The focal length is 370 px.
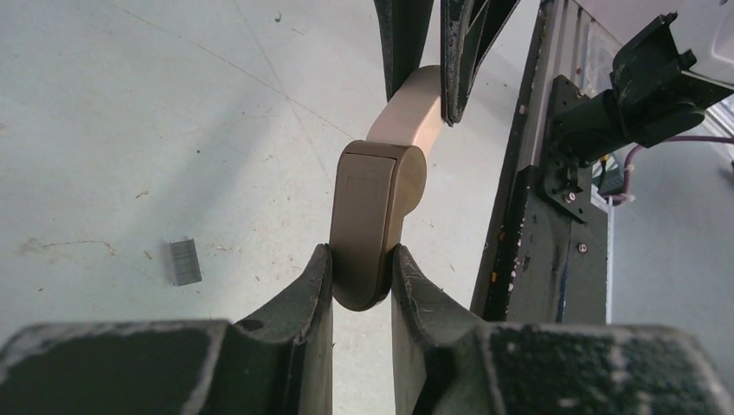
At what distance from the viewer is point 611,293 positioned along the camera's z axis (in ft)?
1.251

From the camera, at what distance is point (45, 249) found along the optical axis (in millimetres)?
190

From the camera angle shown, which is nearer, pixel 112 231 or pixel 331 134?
pixel 112 231

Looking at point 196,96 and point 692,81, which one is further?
point 692,81

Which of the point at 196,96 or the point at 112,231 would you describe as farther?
the point at 196,96

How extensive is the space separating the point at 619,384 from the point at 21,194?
10.31 inches

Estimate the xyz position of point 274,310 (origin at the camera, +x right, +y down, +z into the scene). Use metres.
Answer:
(-0.021, 0.022, 0.082)

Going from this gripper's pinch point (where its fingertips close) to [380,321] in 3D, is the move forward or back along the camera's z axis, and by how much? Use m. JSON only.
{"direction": "back", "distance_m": 0.074}

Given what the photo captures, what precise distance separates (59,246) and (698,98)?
47.5 centimetres

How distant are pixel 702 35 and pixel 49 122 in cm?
45.8

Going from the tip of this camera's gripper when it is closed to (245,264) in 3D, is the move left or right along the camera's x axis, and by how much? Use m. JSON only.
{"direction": "left", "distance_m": 0.076}

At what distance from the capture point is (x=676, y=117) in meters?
0.324

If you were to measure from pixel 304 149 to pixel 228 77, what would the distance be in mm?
75

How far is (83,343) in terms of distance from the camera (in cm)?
3.3

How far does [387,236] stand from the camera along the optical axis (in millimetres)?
132

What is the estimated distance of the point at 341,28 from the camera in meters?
0.341

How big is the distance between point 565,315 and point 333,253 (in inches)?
11.23

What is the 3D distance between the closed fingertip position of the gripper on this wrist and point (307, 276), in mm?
46

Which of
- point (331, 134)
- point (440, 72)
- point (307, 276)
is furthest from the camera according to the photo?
point (331, 134)

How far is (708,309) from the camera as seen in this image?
45.3 centimetres

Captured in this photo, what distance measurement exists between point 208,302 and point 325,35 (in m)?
0.244

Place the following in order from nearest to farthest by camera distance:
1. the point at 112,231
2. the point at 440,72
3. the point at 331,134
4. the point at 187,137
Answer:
the point at 440,72 < the point at 112,231 < the point at 187,137 < the point at 331,134

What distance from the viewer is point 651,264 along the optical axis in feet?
1.420

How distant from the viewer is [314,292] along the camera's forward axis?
0.096m

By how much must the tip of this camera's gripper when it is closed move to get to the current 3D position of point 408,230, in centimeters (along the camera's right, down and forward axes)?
(3.3, -0.1, 14.7)

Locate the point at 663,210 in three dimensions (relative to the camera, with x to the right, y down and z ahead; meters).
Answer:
(0.390, 0.002, 0.488)

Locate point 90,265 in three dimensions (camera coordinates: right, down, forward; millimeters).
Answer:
(-148, 30, 196)
